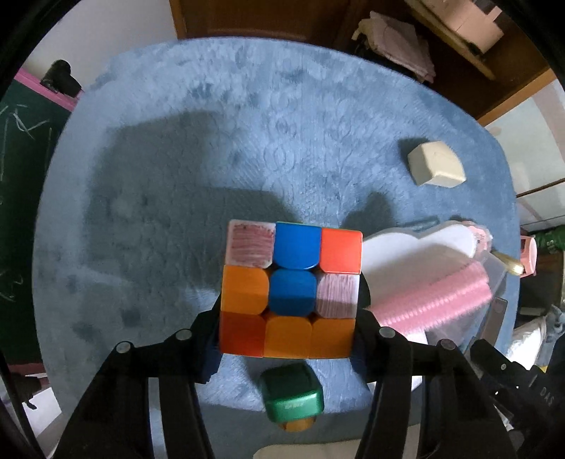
(1) Range to the spot at (124, 190)?
Solution: Around 143 mm
(2) is the spot at (424, 279) more distant from the lens than the spot at (463, 216)
Solution: No
(3) Which one is closer up, the spot at (330, 60) or the spot at (172, 95)?
Solution: The spot at (172, 95)
(4) the camera and the spot at (363, 327) less than 140 mm apart?
Solution: Yes
